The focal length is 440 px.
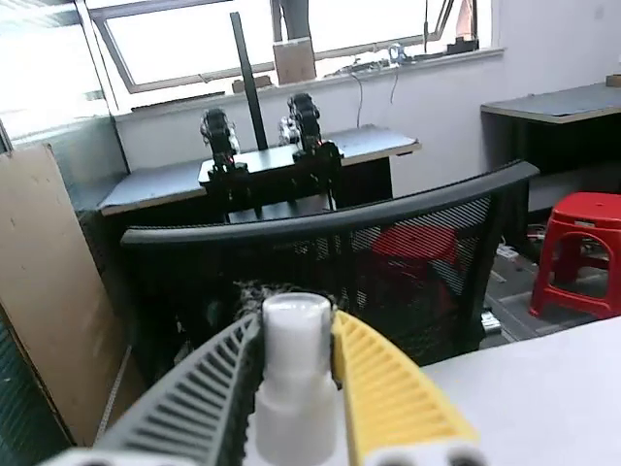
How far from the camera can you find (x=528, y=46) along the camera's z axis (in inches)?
86.15

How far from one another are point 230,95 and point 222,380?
2.069 metres

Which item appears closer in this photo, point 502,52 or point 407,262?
point 407,262

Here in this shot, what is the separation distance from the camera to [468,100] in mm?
2218

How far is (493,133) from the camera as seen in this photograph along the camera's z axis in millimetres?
2301

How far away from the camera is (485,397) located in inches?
17.43

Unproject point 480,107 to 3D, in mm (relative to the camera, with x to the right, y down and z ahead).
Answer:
(863, -650, 2236)

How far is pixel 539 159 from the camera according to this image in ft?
7.192

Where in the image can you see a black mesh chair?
(320,252)

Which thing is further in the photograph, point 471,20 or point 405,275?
point 471,20

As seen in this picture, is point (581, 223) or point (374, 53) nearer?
point (581, 223)

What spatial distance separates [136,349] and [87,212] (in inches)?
21.03

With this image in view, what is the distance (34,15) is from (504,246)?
230.6 cm

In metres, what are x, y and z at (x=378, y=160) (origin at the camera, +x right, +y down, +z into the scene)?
(0.287, -0.315, 1.852)

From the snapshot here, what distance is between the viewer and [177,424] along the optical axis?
85 millimetres

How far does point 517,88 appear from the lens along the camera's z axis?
2.245 m

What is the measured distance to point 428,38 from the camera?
2197 millimetres

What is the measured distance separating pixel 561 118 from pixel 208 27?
1549 mm
